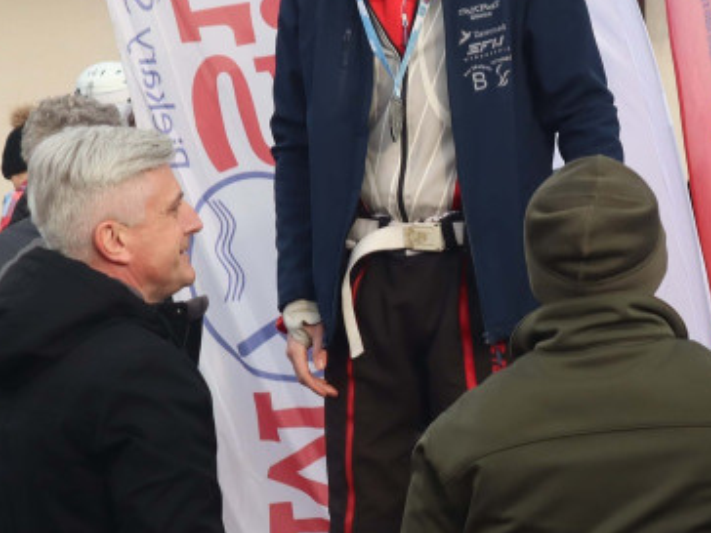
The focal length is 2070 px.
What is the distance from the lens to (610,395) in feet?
10.1

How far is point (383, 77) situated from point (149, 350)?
1.03 metres

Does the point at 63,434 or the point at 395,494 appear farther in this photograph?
the point at 395,494

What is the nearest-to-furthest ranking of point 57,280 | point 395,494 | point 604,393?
point 604,393 < point 57,280 < point 395,494

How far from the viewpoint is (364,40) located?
14.4ft

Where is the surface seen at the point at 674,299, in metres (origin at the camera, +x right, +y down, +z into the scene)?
(0.88, 0.09, 5.68)

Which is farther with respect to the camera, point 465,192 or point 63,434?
point 465,192

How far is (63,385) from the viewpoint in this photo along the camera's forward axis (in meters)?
3.62

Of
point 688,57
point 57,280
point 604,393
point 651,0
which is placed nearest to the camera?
point 604,393

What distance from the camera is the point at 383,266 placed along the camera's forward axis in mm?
4341

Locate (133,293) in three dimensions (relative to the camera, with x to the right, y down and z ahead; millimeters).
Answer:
(-390, 47, 3764)

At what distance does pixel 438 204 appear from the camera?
435 cm

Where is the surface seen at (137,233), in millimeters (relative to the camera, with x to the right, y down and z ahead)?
(-391, -62, 3833)

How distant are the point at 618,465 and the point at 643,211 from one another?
387mm

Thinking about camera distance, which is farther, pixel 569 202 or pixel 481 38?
pixel 481 38

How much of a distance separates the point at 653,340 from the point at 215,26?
122 inches

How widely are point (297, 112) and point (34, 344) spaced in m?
1.17

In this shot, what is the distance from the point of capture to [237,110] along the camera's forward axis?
6.02m

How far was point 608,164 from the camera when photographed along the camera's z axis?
3168 mm

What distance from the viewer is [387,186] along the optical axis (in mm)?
4378

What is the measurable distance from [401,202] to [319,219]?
0.17 m

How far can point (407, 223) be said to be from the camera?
4334 millimetres
